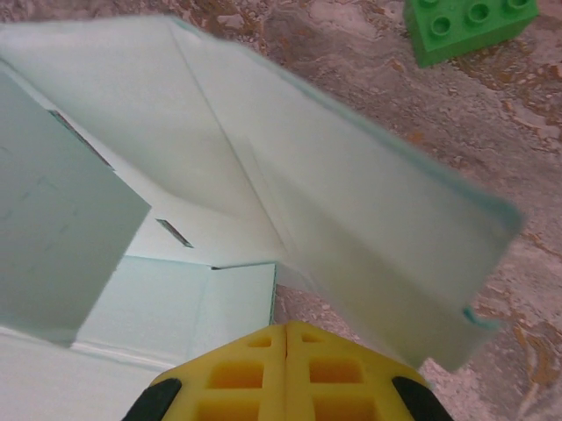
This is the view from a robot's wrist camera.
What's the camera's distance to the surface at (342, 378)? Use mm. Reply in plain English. Measured from the camera, the surface at (342, 378) is 73 millimetres away.
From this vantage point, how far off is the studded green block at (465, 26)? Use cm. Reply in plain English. The studded green block at (465, 26) sits 15.3 centimetres from the camera.
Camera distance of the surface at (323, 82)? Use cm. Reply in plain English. Measured from the camera, the surface at (323, 82) is 18.6 centimetres away.
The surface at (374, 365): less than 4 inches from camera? Yes.
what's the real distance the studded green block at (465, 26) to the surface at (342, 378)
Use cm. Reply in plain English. distance from the studded green block at (465, 26) to the surface at (342, 378) is roughly 16.0 centimetres
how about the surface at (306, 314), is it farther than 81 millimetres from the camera Yes.
